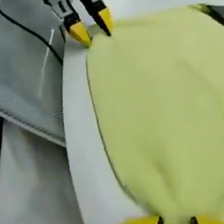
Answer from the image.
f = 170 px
nearest to cam (the surface at (203, 106)|the surface at (166, 209)):
the surface at (166, 209)
farther from lens, the surface at (100, 32) or the cloth at (197, 105):
the surface at (100, 32)
the surface at (210, 113) distance from lens:
139 mm
dist the cloth at (197, 105) to the surface at (210, 113):
15 mm
closest to lens, the surface at (206, 50) or the surface at (180, 145):
the surface at (180, 145)
estimated depth of the surface at (199, 154):
120 mm
